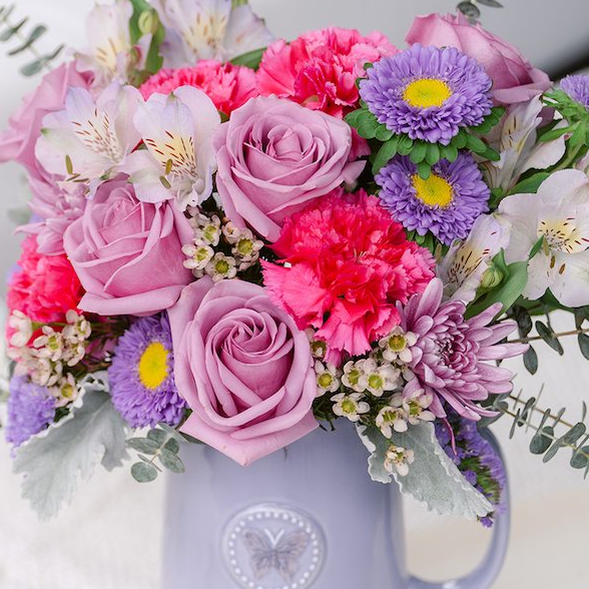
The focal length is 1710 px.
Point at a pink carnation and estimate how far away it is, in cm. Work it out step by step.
Location: (347, 269)
Opposite edges: (325, 197), (369, 348)
Size in pixels = √((369 − 325)² + (348 − 197)²) = 157 px
Actual size ≈ 5.5 cm
Distance from the camera = focal length × actual size ÷ size in pixels = 1710 × 5.5 ÷ 157 = 59.9 cm
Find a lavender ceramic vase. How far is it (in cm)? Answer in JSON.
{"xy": [293, 584], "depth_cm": 69.4}
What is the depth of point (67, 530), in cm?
94.3
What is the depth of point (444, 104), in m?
0.60
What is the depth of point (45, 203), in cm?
66.5
